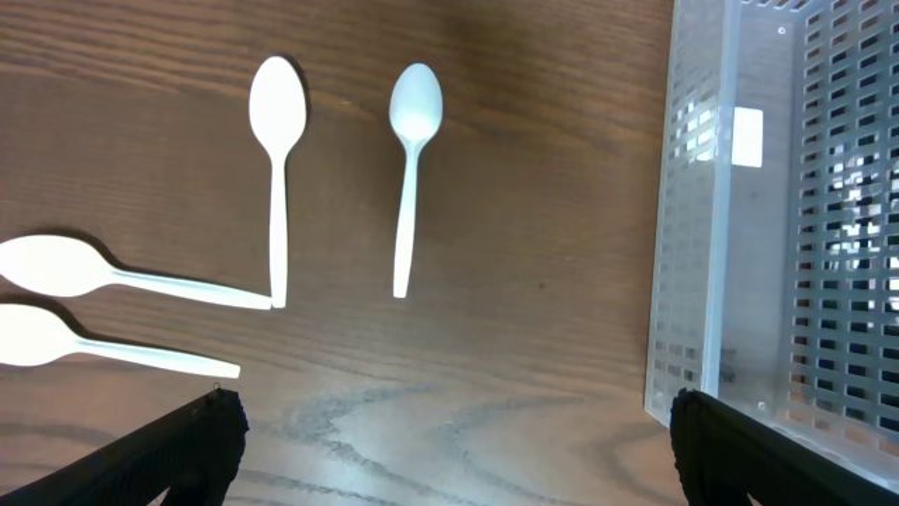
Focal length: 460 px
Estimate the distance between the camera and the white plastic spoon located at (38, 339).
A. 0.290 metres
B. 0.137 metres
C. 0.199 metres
A
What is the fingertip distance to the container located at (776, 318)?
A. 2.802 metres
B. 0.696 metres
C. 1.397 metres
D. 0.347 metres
D
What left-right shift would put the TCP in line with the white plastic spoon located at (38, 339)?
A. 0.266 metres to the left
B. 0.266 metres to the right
A
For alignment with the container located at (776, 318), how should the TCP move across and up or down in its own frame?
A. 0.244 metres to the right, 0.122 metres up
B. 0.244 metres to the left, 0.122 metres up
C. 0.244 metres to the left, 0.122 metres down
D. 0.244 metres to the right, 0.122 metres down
D
